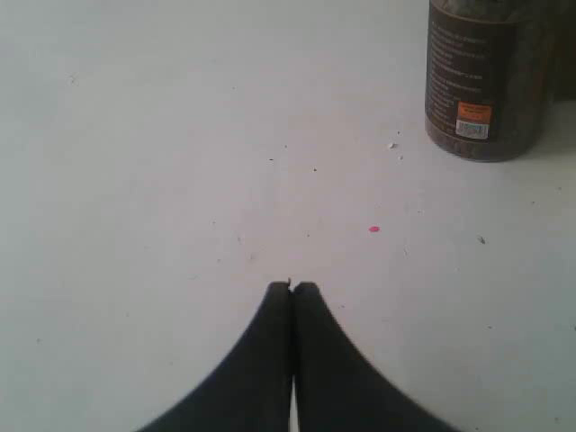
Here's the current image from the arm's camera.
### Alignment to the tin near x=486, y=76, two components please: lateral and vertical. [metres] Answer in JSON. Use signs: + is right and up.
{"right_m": 0.109, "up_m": 0.047}

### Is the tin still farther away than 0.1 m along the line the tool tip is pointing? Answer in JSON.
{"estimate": true}

